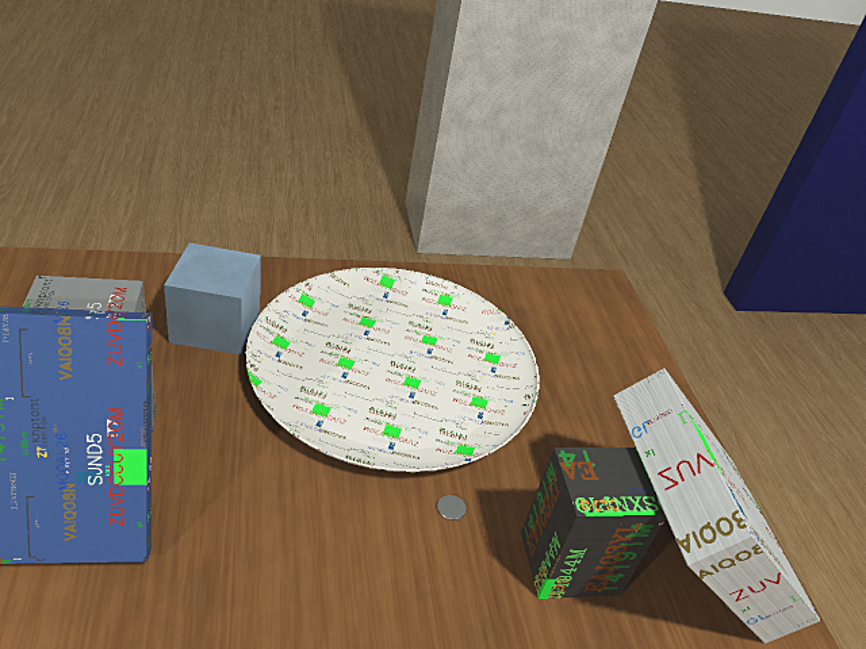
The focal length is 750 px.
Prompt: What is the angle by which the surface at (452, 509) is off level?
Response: approximately 0°

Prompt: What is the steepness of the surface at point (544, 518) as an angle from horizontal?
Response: approximately 90°

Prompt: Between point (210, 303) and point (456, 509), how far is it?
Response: approximately 24.2 centimeters

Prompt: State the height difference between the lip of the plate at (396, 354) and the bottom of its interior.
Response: approximately 1.3 centimeters

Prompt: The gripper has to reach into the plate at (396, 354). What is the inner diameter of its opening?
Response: approximately 23.5 centimeters

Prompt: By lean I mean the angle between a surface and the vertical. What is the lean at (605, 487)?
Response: approximately 90°

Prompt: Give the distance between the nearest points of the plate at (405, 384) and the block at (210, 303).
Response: approximately 0.4 centimeters

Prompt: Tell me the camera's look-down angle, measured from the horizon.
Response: approximately 39°

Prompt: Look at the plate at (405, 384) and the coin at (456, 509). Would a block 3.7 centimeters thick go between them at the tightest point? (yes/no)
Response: no

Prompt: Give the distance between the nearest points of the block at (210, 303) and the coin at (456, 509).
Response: approximately 20.3 centimeters

